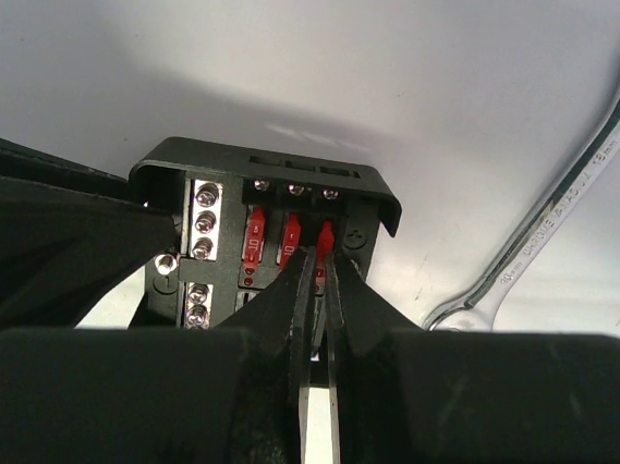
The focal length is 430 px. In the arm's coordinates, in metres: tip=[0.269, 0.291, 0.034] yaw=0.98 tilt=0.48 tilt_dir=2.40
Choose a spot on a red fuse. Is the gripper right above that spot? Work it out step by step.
Red fuse: pixel (292, 234)
Where the gripper would land: (308, 220)
Offset right in the picture ≈ -0.006 m
Offset up in the picture ≈ 0.009 m, after correcting for the viewing angle (in raw pixels, the point is below the landing spot)
Picture right, in the arm's axes = (cos(yaw), sin(yaw)) = (cos(0.98), sin(0.98)) = (0.557, 0.830)
Picture up, in the arm's axes = (-sin(yaw), cos(yaw)) = (-0.830, 0.557)
Move = offset right * picture right + offset up * picture up = -0.006 * (0.557, 0.830) + 0.009 * (-0.830, 0.557) = (-0.011, 0.000) m
Target = tip + move = (0.269, 0.291) + (-0.011, 0.000) = (0.258, 0.291) m
Distance to move = sqrt((-0.011)^2 + 0.000^2) = 0.011 m
Lined up (within 0.02 m)? 0.011 < 0.02, so yes
